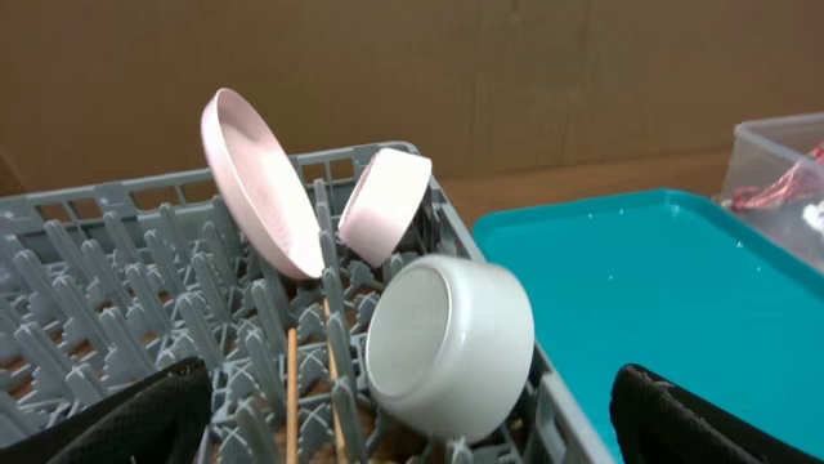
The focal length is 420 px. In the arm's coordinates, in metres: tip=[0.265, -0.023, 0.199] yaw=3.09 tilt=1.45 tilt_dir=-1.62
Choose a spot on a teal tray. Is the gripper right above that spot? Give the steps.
Teal tray: pixel (664, 290)
Where the gripper would land: below the image
Offset right in the image ≈ 0.234 m
Offset up in the image ≈ 0.242 m
Image right, in the arm's axes = (cos(yaw), sin(yaw)) = (cos(3.09), sin(3.09)) = (-0.999, 0.052)
Image up, in the arm's axes = (-sin(yaw), cos(yaw)) = (-0.052, -0.999)
Move = offset right × image right + offset up × image up = 0.234 × (-0.999, 0.052) + 0.242 × (-0.052, -0.999) = (-0.246, -0.230) m
New position = tip + move = (0.265, -0.023) + (-0.246, -0.230) = (0.019, -0.253) m
Distance to move = √((-0.246)² + (-0.230)²) = 0.337 m
Lined up (within 0.02 m)? 0.337 ≥ 0.02, so no
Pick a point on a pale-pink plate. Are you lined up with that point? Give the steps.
Pale-pink plate: pixel (262, 188)
Where the gripper would land: below the image
Offset right in the image ≈ -0.149 m
Offset up in the image ≈ 0.297 m
Image right, in the arm's axes = (cos(yaw), sin(yaw)) = (cos(3.09), sin(3.09)) = (-0.999, 0.052)
Image up, in the arm's axes = (-sin(yaw), cos(yaw)) = (-0.052, -0.999)
Move = offset right × image right + offset up × image up = -0.149 × (-0.999, 0.052) + 0.297 × (-0.052, -0.999) = (0.133, -0.304) m
New position = tip + move = (0.265, -0.023) + (0.133, -0.304) = (0.398, -0.327) m
Distance to move = √(0.133² + (-0.304)²) = 0.332 m
Lined up (within 0.02 m)? 0.332 ≥ 0.02, so no
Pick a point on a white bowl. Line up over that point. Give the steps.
White bowl: pixel (451, 339)
Where the gripper would land: below the image
Offset right in the image ≈ 0.017 m
Offset up in the image ≈ 0.090 m
Image right, in the arm's axes = (cos(yaw), sin(yaw)) = (cos(3.09), sin(3.09)) = (-0.999, 0.052)
Image up, in the arm's axes = (-sin(yaw), cos(yaw)) = (-0.052, -0.999)
Move = offset right × image right + offset up × image up = 0.017 × (-0.999, 0.052) + 0.090 × (-0.052, -0.999) = (-0.022, -0.089) m
New position = tip + move = (0.265, -0.023) + (-0.022, -0.089) = (0.243, -0.112) m
Distance to move = √((-0.022)² + (-0.089)²) = 0.092 m
Lined up already (within 0.02 m)? 0.092 ≥ 0.02, so no
